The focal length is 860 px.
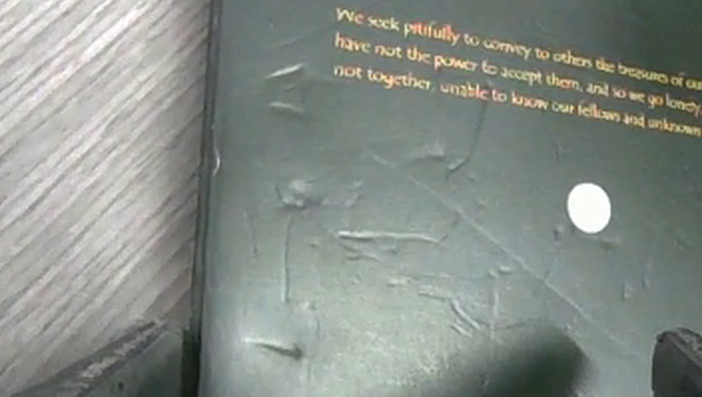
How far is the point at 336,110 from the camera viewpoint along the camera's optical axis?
0.506 ft

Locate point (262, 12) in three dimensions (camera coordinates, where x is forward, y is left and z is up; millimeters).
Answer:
(154, 15, 32)

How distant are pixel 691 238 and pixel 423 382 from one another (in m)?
0.067

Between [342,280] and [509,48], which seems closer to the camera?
[342,280]

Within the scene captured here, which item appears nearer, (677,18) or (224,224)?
(224,224)

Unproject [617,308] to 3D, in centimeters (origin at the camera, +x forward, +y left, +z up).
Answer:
(16.4, -5.2, -2.1)

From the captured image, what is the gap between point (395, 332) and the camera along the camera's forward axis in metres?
0.149

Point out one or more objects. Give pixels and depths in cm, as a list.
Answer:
- book (507,154): 16.3 cm

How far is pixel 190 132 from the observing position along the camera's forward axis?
164 millimetres

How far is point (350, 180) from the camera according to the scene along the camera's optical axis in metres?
0.152

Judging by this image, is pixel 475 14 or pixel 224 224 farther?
pixel 475 14

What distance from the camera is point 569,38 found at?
0.174 metres

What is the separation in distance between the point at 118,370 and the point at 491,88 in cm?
8.7

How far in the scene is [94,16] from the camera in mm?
163

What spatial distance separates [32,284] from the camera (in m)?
0.150

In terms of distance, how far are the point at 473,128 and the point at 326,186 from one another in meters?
0.032

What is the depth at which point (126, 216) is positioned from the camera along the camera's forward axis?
0.515 ft

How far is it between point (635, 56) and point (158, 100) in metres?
0.097
